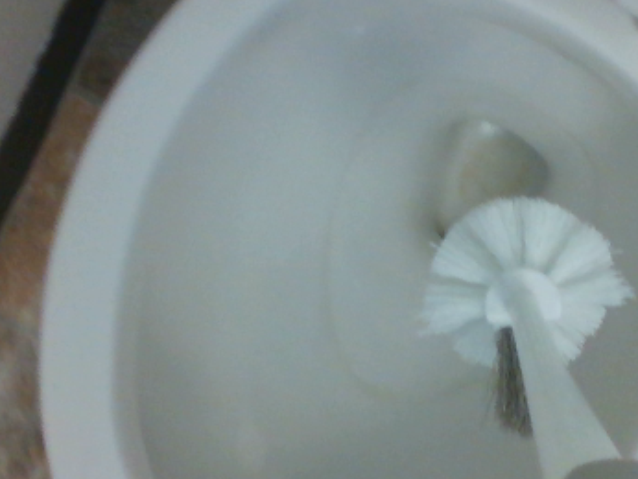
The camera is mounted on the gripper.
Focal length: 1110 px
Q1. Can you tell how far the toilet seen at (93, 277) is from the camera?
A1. about 587 millimetres

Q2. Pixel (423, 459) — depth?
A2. about 678 millimetres

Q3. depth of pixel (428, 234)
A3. about 801 millimetres

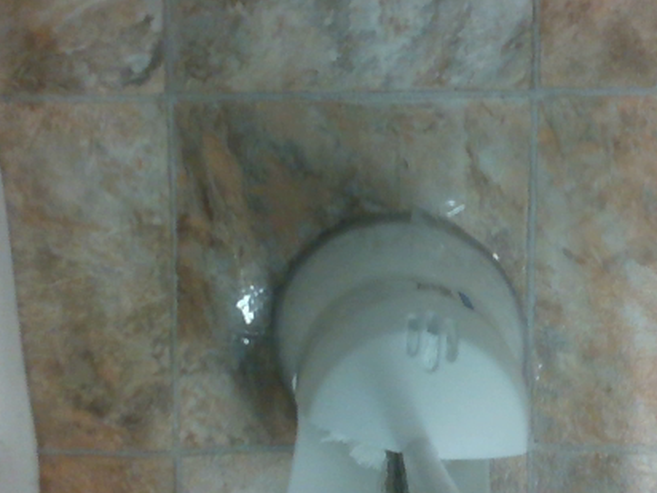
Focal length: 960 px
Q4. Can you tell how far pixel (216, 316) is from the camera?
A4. about 536 millimetres

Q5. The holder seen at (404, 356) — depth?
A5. about 360 millimetres

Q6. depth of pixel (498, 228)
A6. about 521 millimetres

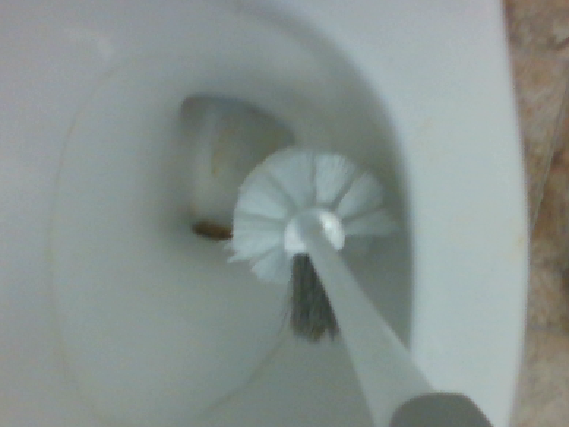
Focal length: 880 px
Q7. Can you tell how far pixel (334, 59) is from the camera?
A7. about 360 millimetres

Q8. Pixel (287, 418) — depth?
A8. about 459 millimetres

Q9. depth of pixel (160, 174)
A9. about 580 millimetres

